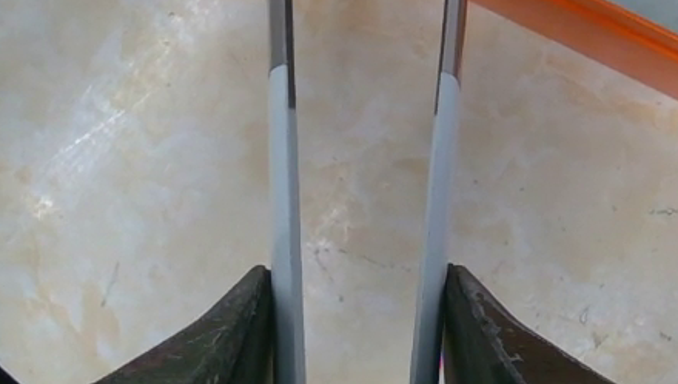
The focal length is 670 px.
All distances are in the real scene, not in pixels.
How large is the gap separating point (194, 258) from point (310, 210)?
5.2 centimetres

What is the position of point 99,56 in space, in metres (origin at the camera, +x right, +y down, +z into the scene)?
(-0.098, -0.056, 0.279)

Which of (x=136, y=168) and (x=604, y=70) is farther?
(x=136, y=168)

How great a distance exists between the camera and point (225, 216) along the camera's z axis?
27.6 cm

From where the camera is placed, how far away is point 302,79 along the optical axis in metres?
0.269

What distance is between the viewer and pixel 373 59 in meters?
0.266

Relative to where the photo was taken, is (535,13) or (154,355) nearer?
(154,355)

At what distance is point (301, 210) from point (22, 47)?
134mm

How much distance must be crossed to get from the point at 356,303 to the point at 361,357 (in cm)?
2.2

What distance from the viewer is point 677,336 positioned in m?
0.256

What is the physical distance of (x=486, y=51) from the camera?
26.0 cm

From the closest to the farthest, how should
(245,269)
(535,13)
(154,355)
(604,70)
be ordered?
(154,355)
(535,13)
(604,70)
(245,269)

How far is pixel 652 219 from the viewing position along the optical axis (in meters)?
0.255

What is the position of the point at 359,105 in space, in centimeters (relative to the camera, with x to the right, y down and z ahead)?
(0.9, -3.5, 26.7)

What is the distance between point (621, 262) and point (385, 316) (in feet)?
0.316

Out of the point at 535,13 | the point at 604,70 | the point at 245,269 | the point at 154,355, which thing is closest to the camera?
the point at 154,355

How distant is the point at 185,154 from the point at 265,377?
0.174 meters

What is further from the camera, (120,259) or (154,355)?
(120,259)

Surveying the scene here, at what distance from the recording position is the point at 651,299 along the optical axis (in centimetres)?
25.7

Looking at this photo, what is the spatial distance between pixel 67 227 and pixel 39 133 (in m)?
0.041

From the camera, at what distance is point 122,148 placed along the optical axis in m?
0.280

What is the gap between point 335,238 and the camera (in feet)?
0.889

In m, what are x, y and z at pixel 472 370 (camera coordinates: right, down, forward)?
(0.020, 0.027, 0.099)
